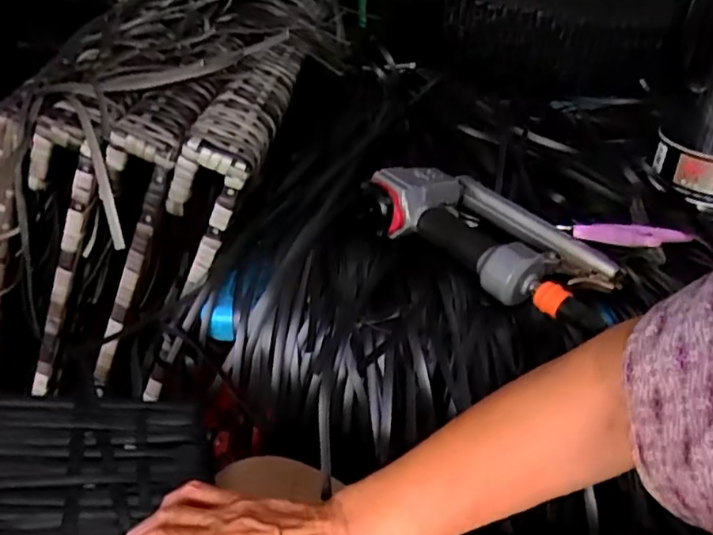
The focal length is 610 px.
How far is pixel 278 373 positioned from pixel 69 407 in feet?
0.604

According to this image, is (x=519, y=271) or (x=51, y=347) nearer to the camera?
(x=519, y=271)

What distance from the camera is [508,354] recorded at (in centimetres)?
54.5

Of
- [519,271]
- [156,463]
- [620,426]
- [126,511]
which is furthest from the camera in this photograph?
[519,271]

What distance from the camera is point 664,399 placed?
309 mm

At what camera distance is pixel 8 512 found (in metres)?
0.396

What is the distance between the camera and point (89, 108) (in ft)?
2.042

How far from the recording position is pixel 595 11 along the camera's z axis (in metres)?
1.047

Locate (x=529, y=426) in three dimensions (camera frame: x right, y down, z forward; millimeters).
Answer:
(110, 100, 385)

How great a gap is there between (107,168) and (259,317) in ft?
0.669

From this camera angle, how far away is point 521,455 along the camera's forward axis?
0.383m

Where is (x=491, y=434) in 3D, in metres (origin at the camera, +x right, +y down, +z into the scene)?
(0.086, 0.107, 0.389)

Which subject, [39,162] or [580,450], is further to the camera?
[39,162]

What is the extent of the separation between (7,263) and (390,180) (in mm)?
499

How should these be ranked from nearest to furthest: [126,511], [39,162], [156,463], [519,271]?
[126,511]
[156,463]
[519,271]
[39,162]

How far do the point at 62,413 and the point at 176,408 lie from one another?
9.3 cm

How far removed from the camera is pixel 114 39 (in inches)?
27.95

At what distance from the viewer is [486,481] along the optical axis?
38.6cm

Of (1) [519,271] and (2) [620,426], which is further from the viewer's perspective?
(1) [519,271]

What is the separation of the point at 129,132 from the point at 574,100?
69.2 cm

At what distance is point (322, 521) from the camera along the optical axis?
39.6cm

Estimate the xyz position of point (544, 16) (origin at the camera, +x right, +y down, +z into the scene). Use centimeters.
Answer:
(32.1, -42.9, 103.7)

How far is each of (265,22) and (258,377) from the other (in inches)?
21.05
